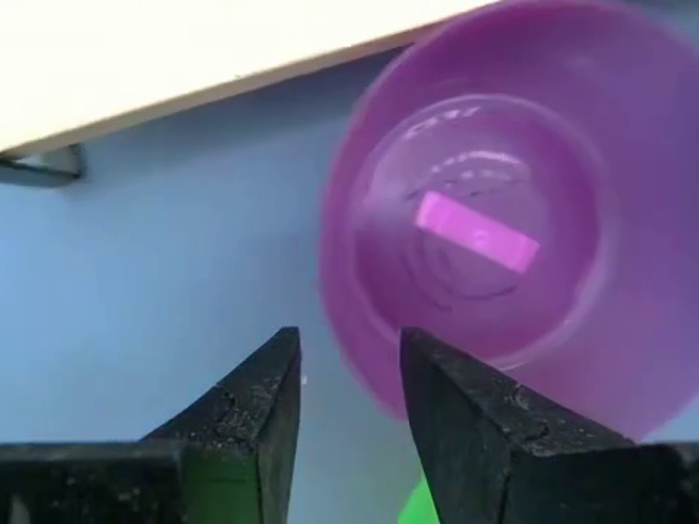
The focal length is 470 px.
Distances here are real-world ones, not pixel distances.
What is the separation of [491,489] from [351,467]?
124mm

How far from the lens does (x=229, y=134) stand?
6.34 inches

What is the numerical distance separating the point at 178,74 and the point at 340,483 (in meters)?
0.153

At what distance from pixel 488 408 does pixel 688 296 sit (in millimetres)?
110

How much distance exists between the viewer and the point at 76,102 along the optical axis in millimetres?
107

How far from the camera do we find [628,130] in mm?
145

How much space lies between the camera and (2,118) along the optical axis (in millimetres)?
105

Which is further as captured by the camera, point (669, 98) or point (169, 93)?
point (669, 98)

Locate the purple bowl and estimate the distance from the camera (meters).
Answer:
(538, 219), 0.162 meters

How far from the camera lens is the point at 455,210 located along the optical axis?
0.159 meters

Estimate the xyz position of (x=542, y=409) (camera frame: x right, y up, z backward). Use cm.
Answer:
(2.7, -2.1, -6.9)

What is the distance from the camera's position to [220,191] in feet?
0.533

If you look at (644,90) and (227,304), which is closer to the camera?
(644,90)

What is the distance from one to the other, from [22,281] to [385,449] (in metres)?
0.146

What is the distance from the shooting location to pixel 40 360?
0.158m

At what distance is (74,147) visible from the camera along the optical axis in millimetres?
152

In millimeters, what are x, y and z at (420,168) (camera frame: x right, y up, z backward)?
(22, 30, -155)
